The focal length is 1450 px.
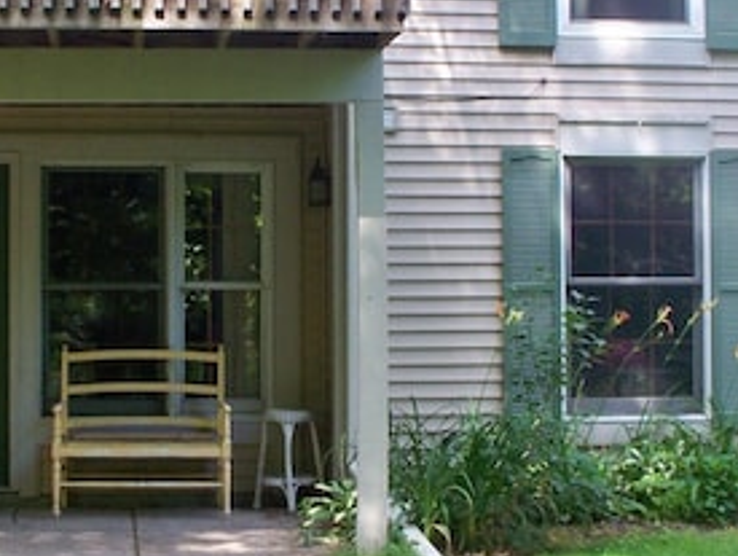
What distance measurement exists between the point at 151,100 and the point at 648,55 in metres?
3.56

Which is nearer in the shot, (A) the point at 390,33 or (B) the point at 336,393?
(A) the point at 390,33

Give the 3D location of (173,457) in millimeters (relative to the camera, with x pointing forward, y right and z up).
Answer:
(8937, -1213, -1111)

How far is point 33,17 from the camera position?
6495mm

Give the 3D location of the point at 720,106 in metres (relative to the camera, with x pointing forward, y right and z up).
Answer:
(9.30, 2.21, 1.09)

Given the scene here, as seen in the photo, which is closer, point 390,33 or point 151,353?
point 390,33

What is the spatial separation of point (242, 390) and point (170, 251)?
1.06m

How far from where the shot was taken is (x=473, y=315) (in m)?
9.05

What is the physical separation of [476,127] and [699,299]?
5.91ft

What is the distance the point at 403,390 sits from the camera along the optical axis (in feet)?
29.4

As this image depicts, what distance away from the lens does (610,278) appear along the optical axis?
30.4ft

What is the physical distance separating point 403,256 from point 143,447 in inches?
78.9

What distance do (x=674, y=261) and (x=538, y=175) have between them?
3.56 ft

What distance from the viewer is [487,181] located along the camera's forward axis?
9.05 meters

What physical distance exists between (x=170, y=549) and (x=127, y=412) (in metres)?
2.29

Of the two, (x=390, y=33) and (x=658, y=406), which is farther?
(x=658, y=406)

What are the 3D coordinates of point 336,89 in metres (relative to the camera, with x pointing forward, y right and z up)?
(7.20, -0.16, 0.94)

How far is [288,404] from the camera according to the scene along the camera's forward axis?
9.67 meters

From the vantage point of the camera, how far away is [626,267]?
30.6 ft

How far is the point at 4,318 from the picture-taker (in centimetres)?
944

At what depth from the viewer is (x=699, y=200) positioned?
9377 millimetres
